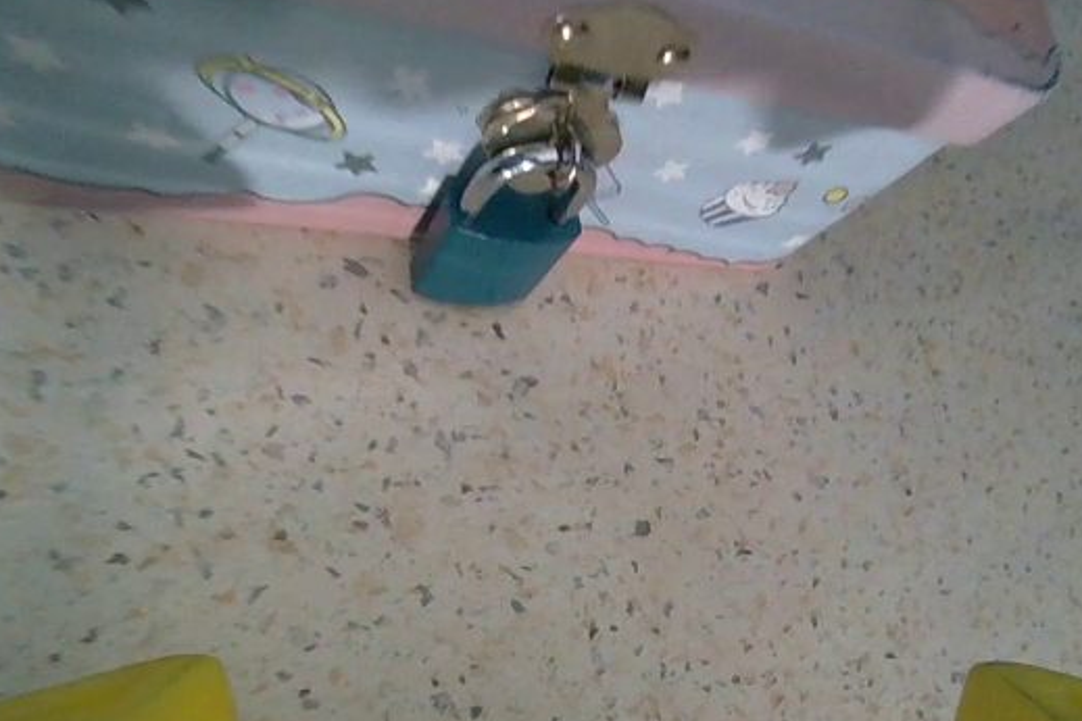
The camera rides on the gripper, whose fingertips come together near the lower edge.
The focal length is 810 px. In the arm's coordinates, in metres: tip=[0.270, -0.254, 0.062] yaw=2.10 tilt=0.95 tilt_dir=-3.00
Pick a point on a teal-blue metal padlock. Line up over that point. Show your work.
Teal-blue metal padlock: pixel (488, 249)
Spot straight below the gripper: (451, 710)
Offset right in the picture ~ -0.007 m (as if seen from straight overhead; perspective puts the point's pixel right of the landing spot)
Offset up in the picture ~ 0.074 m
Picture right, in the arm's axes = (cos(yaw), sin(yaw)) = (cos(2.10), sin(2.10)) = (-0.505, 0.863)
Picture up, in the arm's axes = (-sin(yaw), cos(yaw)) = (-0.863, -0.505)
Move = offset right * picture right + offset up * picture up = -0.007 * (-0.505, 0.863) + 0.074 * (-0.863, -0.505) = (-0.060, -0.043) m
New position = tip + move = (0.270, -0.254) + (-0.060, -0.043) = (0.210, -0.297) m
Distance to move = sqrt((-0.060)**2 + (-0.043)**2) = 0.074 m
Lined up before the move (within 0.02 m)? 0.074 >= 0.02, so no
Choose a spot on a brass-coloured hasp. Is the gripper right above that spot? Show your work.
Brass-coloured hasp: pixel (620, 46)
Spot straight below the gripper: (451, 710)
Offset right in the picture ~ -0.005 m (as if seen from straight overhead; perspective puts the point's pixel right of the landing spot)
Offset up in the picture ~ 0.082 m
Picture right, in the arm's axes = (cos(yaw), sin(yaw)) = (cos(2.10), sin(2.10)) = (-0.505, 0.863)
Picture up, in the arm's axes = (-sin(yaw), cos(yaw)) = (-0.863, -0.505)
Move = offset right * picture right + offset up * picture up = -0.005 * (-0.505, 0.863) + 0.082 * (-0.863, -0.505) = (-0.068, -0.046) m
New position = tip + move = (0.270, -0.254) + (-0.068, -0.046) = (0.202, -0.300) m
Distance to move = sqrt((-0.068)**2 + (-0.046)**2) = 0.082 m
Lined up (within 0.02 m)? 0.082 >= 0.02, so no
